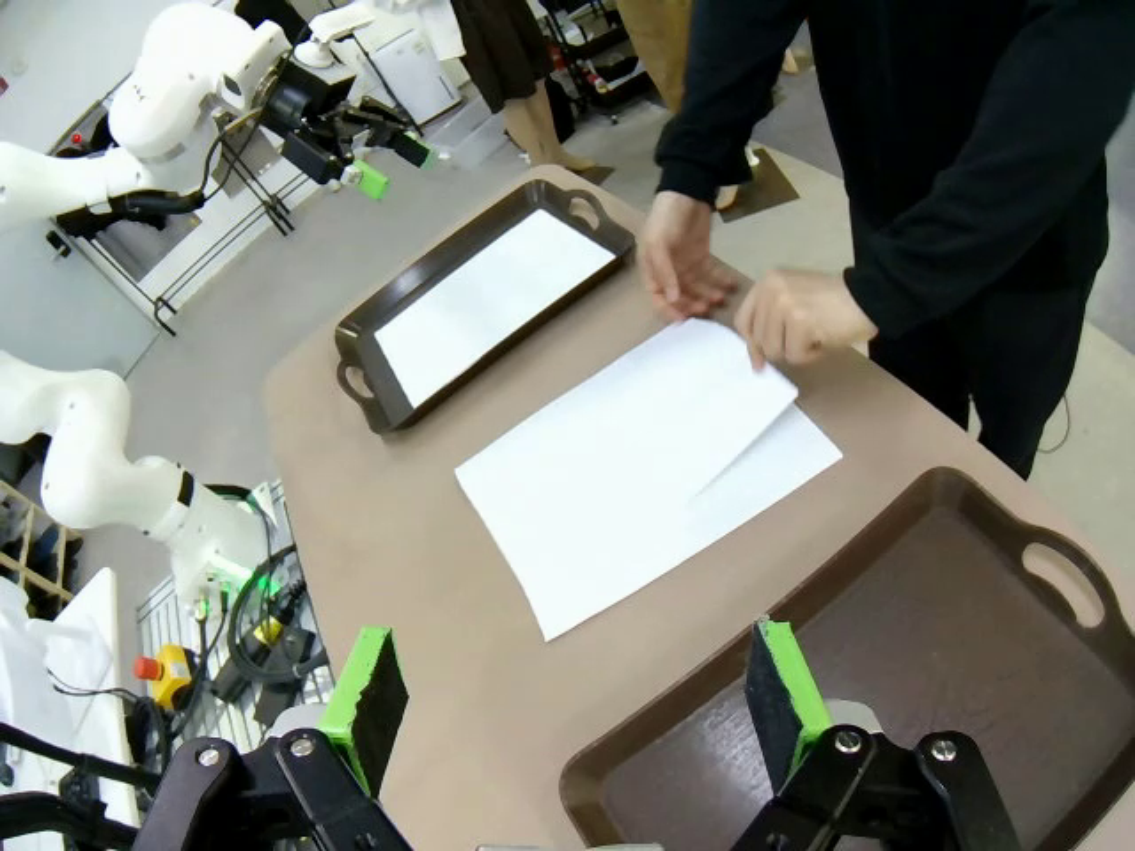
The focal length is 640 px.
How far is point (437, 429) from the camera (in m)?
0.731
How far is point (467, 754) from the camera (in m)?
0.496
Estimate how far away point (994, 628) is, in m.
0.377
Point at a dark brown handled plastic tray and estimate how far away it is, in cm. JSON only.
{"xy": [924, 624], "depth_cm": 40.4}
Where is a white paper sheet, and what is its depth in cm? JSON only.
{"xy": [534, 265], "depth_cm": 82.4}
